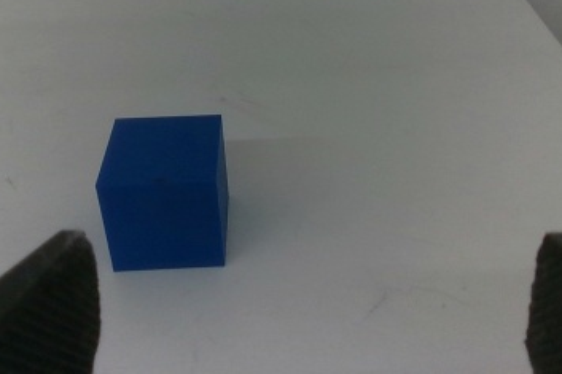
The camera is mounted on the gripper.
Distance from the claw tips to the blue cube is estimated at 18.5 cm.
